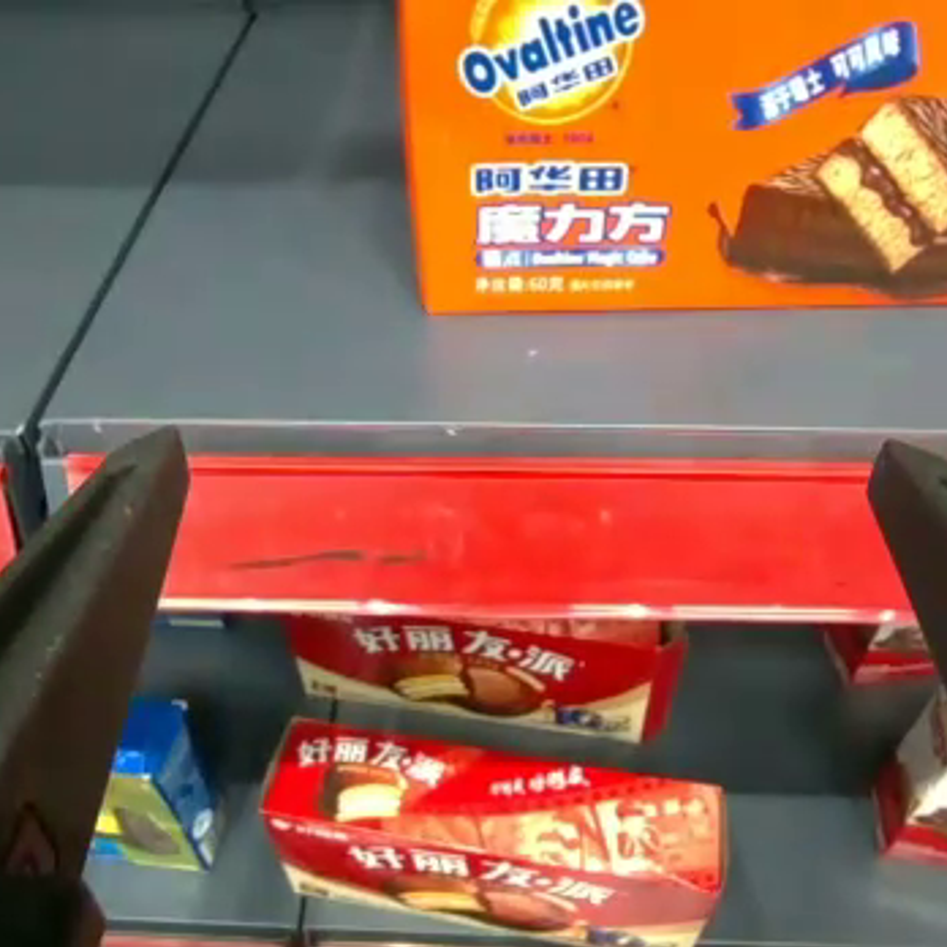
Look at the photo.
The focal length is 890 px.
<question>From the camera, how far is the orange chocolate box at x=564, y=853 (cm)?</question>
<answer>46.3 cm.</answer>
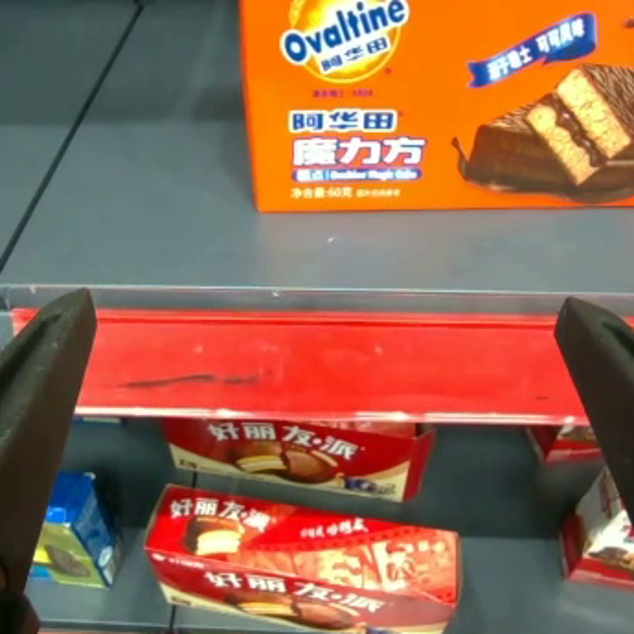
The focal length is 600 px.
<question>From the camera, how far is the orange chocolate box at x=350, y=576 (cm)?</question>
<answer>46.1 cm.</answer>
